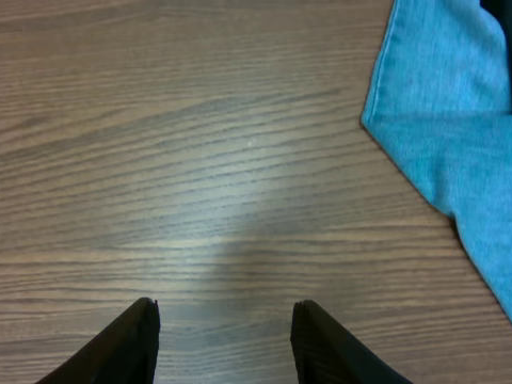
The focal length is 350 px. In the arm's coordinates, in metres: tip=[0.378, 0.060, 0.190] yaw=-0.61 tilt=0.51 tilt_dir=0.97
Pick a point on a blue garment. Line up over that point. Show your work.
Blue garment: at (450, 149)
Going straight down, the gripper lands at: (226, 250)
Error right in the picture ≈ 0.178 m
Error up in the picture ≈ 0.083 m
Picture right, in the arm's axes = (cos(yaw), sin(yaw)) = (cos(-0.61), sin(-0.61)) = (0.820, -0.573)
Picture up, in the arm's axes = (-sin(yaw), cos(yaw)) = (0.573, 0.820)
Move = error right × picture right + error up × picture up = 0.178 × (0.820, -0.573) + 0.083 × (0.573, 0.820) = (0.194, -0.034) m
Goal = tip + move = (0.378, 0.060) + (0.194, -0.034) = (0.572, 0.026) m
Length of the move = √(0.194² + (-0.034)²) = 0.197 m
Lined up already (within 0.02 m)? 0.197 ≥ 0.02, so no
